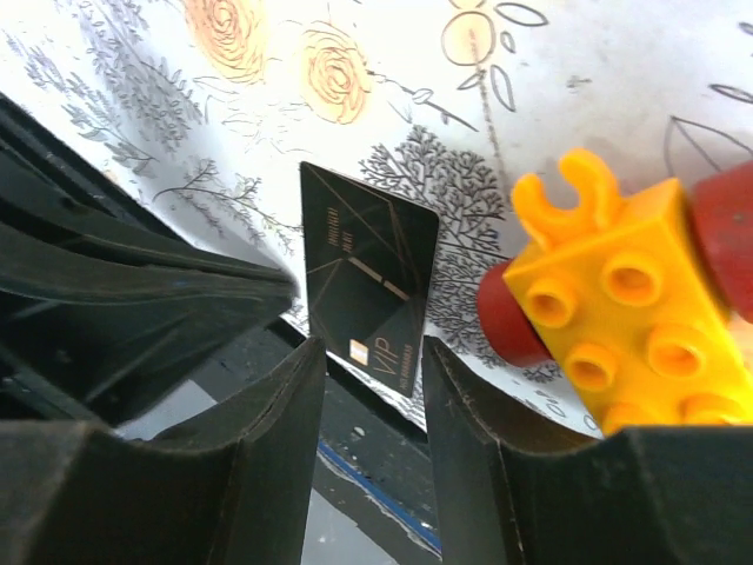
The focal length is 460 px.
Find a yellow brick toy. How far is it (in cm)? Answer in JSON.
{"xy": [610, 283], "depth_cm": 7.9}
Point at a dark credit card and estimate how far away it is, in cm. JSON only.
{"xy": [370, 240], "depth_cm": 15.3}
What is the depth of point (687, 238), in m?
0.076
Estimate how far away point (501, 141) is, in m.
0.110
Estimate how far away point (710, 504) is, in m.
0.030
